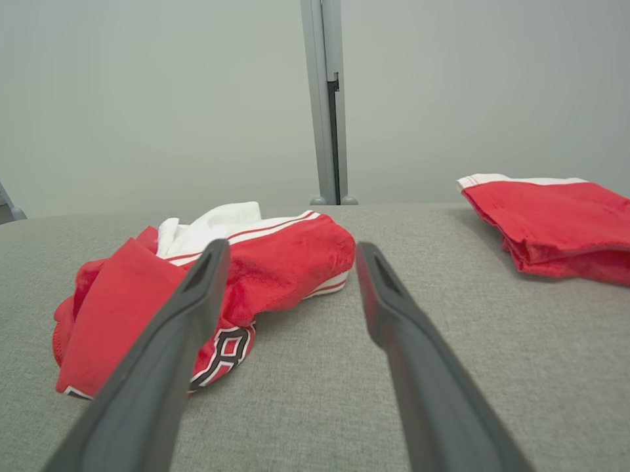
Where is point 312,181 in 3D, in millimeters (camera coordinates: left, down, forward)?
(9, -123, 714)

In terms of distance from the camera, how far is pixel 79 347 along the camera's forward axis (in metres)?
0.181

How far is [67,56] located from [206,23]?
1.136 ft

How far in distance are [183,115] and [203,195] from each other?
0.193m

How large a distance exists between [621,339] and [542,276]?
67mm

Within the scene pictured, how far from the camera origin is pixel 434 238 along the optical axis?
33.3 centimetres

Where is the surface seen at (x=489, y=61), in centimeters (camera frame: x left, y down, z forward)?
(-29.3, -29.5, 54.5)

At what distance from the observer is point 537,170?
627 millimetres

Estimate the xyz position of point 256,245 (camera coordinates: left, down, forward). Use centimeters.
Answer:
(4.4, 0.7, 23.4)

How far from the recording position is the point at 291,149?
2.235 ft

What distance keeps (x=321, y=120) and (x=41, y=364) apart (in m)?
0.579

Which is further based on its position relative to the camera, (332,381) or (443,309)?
(443,309)

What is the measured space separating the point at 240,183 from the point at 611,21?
2.345ft

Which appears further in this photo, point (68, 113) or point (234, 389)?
point (68, 113)

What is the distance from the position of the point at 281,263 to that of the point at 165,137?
631 mm

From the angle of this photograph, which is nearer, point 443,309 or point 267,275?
point 267,275

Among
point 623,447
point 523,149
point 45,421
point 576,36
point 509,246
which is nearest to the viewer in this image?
point 623,447

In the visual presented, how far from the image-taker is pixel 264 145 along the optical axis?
0.685 meters

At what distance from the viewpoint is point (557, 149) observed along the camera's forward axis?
601 mm

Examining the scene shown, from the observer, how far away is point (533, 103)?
0.568m

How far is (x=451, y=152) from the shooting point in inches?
25.01

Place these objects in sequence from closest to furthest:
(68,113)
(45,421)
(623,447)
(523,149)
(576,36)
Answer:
1. (623,447)
2. (45,421)
3. (576,36)
4. (523,149)
5. (68,113)

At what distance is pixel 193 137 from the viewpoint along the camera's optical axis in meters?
0.700
